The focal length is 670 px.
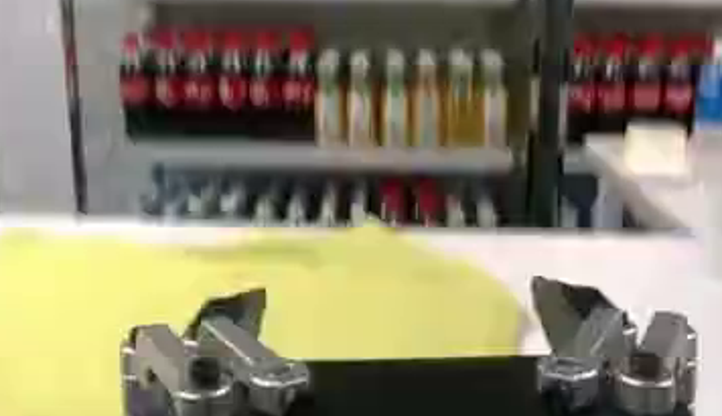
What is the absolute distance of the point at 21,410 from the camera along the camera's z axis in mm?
349

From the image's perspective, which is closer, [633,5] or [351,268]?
[351,268]

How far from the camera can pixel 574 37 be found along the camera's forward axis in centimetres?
136.5

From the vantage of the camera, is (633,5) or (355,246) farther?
(633,5)

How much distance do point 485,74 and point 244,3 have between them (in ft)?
1.75

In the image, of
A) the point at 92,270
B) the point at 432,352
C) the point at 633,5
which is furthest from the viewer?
the point at 633,5

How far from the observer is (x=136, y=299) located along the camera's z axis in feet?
1.47

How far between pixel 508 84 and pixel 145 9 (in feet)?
2.68

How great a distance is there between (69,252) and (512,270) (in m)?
0.33

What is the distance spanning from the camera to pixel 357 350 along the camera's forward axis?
39.7cm

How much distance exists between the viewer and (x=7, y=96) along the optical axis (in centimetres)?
213.8

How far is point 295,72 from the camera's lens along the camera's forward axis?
1376mm

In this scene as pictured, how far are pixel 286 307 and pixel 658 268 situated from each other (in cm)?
28.1

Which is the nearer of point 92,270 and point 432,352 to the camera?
point 432,352

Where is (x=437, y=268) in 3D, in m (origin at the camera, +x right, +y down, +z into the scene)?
(0.055, 0.043, 0.488)

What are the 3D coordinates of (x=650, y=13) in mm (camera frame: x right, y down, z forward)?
(606, -406, 1355)

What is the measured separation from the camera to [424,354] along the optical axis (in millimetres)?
393

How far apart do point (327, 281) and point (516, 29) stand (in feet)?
3.52

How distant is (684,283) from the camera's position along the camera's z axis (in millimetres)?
483

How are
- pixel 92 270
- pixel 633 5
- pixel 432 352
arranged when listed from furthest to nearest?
pixel 633 5 > pixel 92 270 > pixel 432 352

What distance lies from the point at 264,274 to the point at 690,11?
1.24 m

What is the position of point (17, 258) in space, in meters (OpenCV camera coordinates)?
(-0.247, 0.036, 0.494)

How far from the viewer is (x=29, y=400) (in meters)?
0.36
